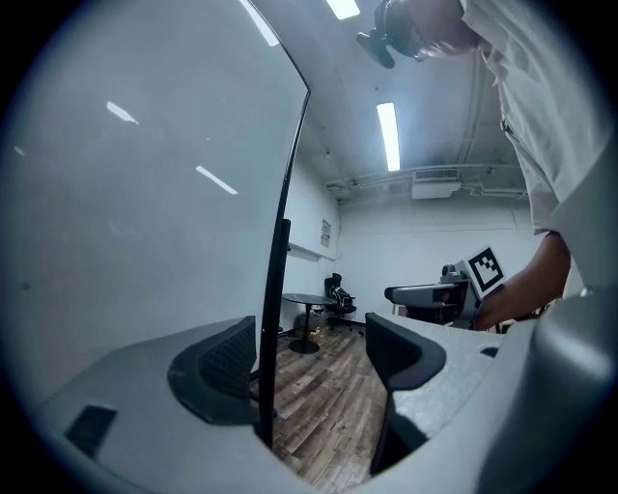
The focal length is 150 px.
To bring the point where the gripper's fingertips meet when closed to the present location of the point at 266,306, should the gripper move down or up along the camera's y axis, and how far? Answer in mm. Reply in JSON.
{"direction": "down", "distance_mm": 62}

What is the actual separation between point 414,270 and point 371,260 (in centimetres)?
102.7

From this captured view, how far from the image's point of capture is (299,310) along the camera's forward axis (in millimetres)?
2596

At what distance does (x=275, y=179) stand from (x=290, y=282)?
2.163 metres

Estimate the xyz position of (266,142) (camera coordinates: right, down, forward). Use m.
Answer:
(-0.090, -0.206, 0.247)

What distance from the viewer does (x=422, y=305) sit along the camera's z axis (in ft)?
0.572

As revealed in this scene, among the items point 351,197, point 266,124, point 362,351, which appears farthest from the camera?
point 351,197

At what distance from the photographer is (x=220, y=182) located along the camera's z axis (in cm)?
17.6

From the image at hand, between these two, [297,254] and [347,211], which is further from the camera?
[347,211]

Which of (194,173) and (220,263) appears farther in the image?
(220,263)

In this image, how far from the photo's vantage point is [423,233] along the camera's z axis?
2883 millimetres

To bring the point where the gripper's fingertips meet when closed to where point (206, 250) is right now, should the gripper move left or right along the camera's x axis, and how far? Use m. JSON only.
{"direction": "left", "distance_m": 0.142}

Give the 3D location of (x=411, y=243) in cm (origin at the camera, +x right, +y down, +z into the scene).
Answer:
(230.4, -5.4, 297.9)

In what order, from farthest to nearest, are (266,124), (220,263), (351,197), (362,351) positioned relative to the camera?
1. (351,197)
2. (362,351)
3. (266,124)
4. (220,263)

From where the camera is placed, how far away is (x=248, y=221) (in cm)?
22.7

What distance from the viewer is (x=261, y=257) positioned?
254 mm

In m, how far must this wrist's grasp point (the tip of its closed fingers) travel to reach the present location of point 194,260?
0.159

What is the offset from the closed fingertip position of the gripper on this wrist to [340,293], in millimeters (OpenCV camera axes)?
(614, 985, 2929)

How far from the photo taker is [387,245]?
3.256m

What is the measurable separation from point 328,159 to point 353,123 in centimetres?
74.7

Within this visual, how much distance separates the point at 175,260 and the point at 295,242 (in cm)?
221.6

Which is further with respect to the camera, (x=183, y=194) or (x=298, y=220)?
(x=298, y=220)

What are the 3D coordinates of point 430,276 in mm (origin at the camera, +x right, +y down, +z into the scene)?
(2570, 663, 2626)

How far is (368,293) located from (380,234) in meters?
1.457

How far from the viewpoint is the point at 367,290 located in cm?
323.2

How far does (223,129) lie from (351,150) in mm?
3018

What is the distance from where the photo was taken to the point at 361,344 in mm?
2104
